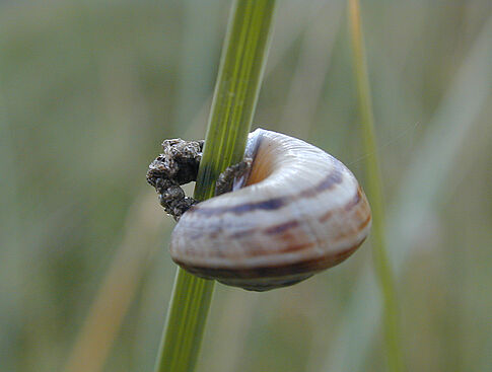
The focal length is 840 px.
1. Tell me how wide the snail shell is. Tell me briefly.
Best guess: 0.6 inches.
